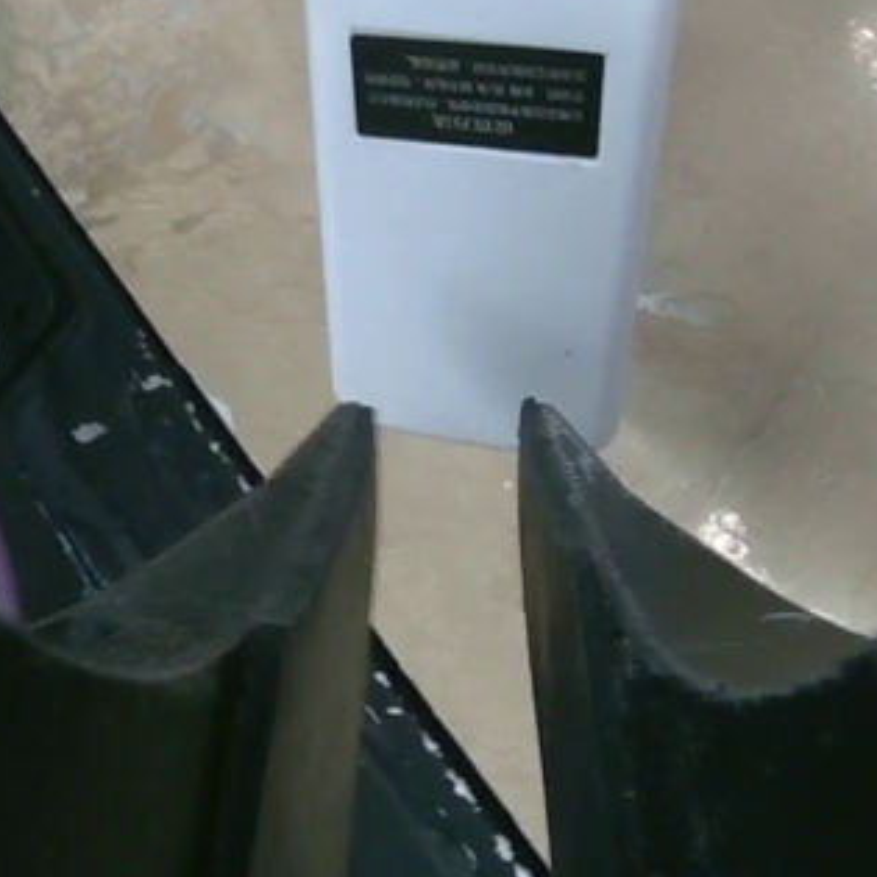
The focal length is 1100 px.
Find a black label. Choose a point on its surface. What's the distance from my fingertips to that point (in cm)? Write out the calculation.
Where the fingertips would meet: pixel (443, 427), depth ≈ 14.9 cm
Black label: pixel (522, 98), depth ≈ 15.3 cm
Ahead = object depth − fingertip depth = 15.3 − 14.9 = 0.4 cm
Right of the fingertips ≈ 1.1 cm
Down from the fingertips ≈ -4.5 cm
Distance = √(ahead² + right² + down²) = √(0.4² + 1.1² + (-4.5)²) = 4.6 cm
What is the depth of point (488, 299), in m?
0.174
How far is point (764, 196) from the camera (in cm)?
26.1
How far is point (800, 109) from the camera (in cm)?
25.9
